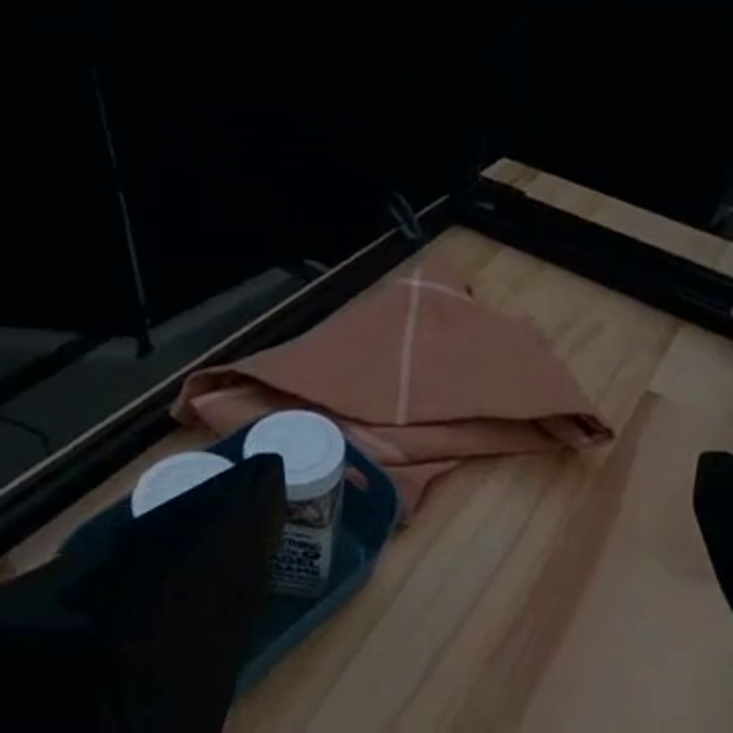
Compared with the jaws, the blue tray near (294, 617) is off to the left.
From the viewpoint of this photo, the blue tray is 34.4 centimeters away.
